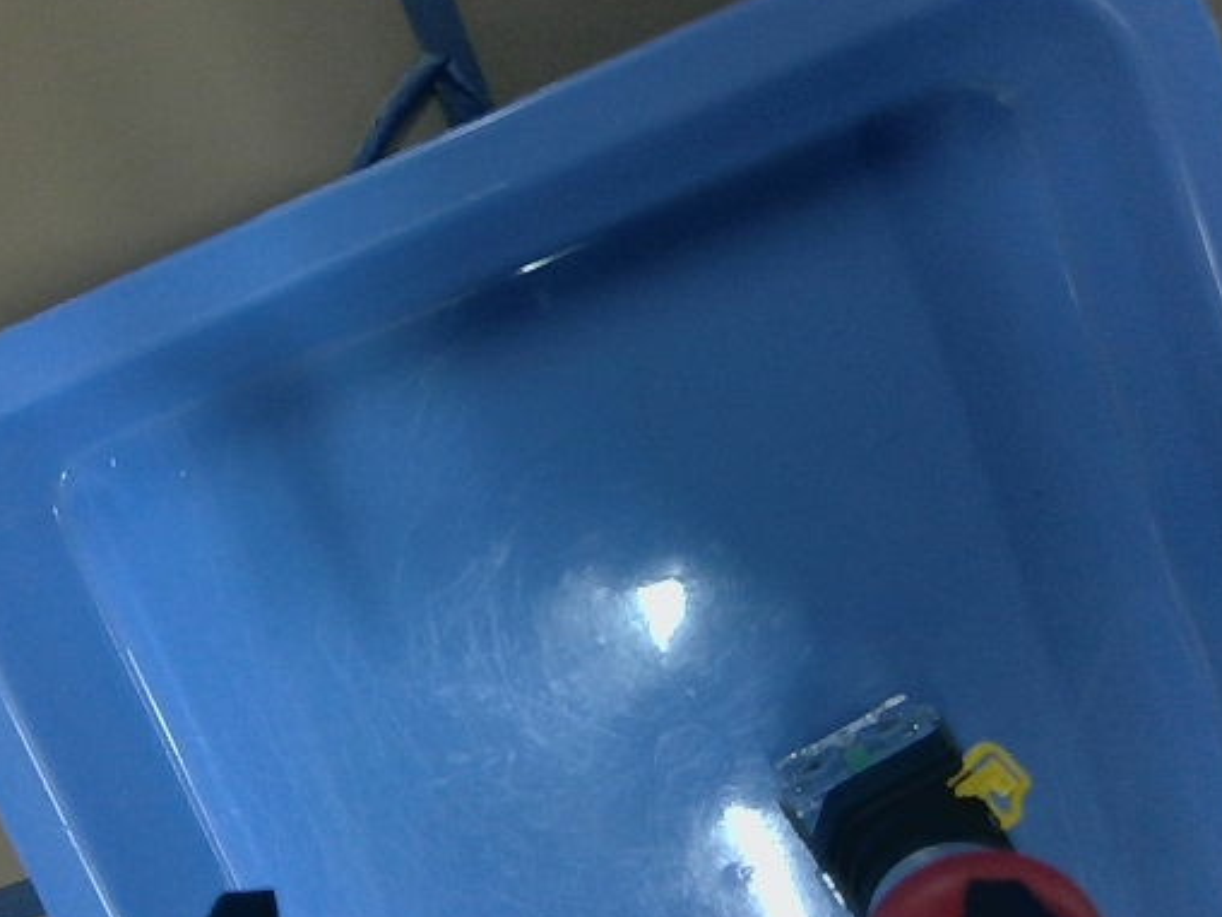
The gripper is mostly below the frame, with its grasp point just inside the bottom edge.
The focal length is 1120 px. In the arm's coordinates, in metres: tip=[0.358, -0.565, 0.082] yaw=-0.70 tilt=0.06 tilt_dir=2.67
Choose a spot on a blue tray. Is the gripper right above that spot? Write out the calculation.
Blue tray: pixel (400, 564)
Where the gripper would land: (607, 726)
Error right in the image ≈ -0.043 m
Error up in the image ≈ 0.037 m
Image right, in the arm's axes = (cos(yaw), sin(yaw)) = (cos(-0.70), sin(-0.70)) = (0.765, -0.644)
Image up, in the arm's axes = (-sin(yaw), cos(yaw)) = (0.644, 0.765)
Move = error right × image right + error up × image up = -0.043 × (0.765, -0.644) + 0.037 × (0.644, 0.765) = (-0.009, 0.056) m
Target = tip + move = (0.358, -0.565) + (-0.009, 0.056) = (0.349, -0.509) m
Length of the move = √((-0.009)² + 0.056²) = 0.057 m
Lined up (within 0.02 m)? 0.057 ≥ 0.02, so no
